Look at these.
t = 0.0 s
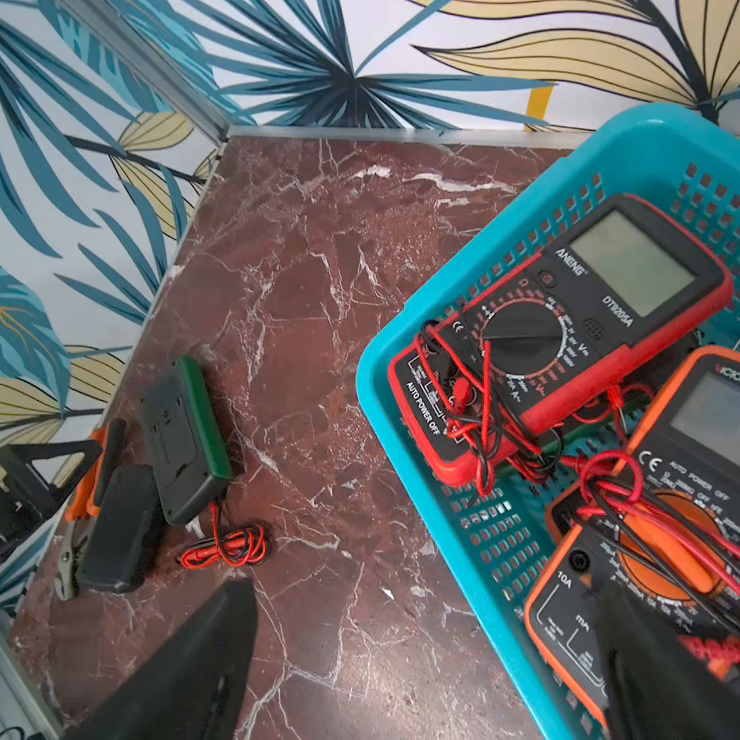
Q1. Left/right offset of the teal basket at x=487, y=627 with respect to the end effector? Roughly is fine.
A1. Right by 4 centimeters.

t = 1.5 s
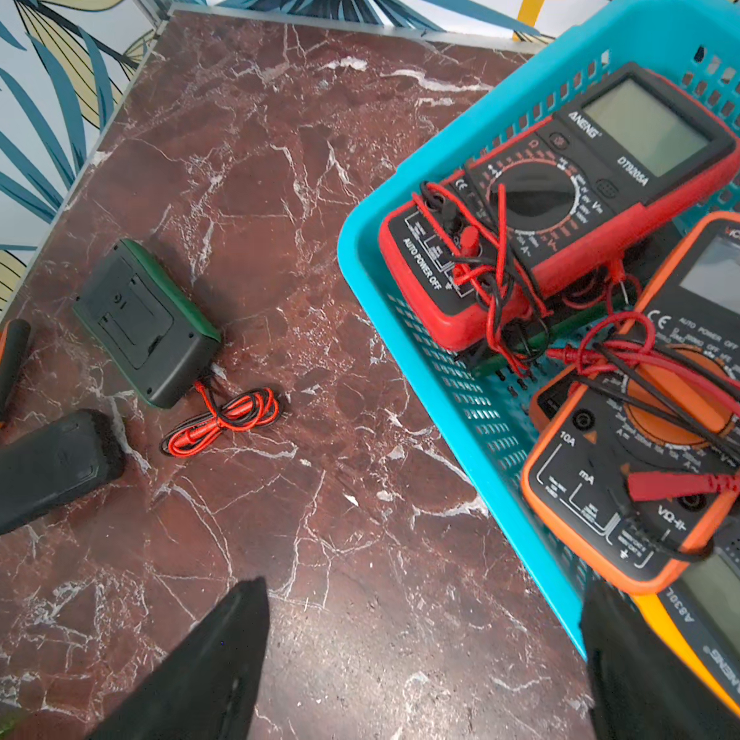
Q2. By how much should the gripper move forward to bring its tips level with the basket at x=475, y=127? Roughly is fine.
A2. 23 centimeters.

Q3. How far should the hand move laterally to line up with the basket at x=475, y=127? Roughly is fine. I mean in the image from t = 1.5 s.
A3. Right by 3 centimeters.

